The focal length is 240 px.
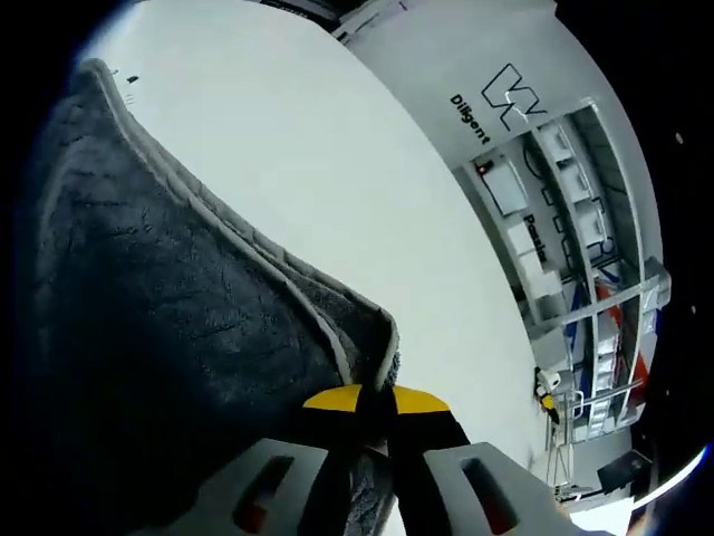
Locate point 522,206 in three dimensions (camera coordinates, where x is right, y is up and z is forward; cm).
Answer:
(117.6, 56.7, 150.0)

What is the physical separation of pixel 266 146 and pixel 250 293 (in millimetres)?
105

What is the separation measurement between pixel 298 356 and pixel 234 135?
14.2 cm

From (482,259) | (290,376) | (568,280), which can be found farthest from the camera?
(568,280)

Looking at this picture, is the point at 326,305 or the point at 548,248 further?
the point at 548,248

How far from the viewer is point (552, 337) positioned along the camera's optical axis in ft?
4.77

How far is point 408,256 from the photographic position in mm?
214

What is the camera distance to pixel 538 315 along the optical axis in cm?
163.5

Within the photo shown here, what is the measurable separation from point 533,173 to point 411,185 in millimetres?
2073

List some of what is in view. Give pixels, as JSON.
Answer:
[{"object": "towel", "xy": [167, 324]}]

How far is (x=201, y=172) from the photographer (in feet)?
0.30

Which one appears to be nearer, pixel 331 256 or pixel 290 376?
pixel 290 376

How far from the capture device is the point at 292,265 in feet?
0.38

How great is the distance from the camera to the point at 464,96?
148.8cm

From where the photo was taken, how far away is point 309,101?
19.0cm

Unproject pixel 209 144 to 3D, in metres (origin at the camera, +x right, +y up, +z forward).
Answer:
(-0.097, 0.081, 0.100)

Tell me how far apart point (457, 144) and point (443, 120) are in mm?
265

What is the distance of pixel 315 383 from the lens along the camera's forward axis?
0.320 ft
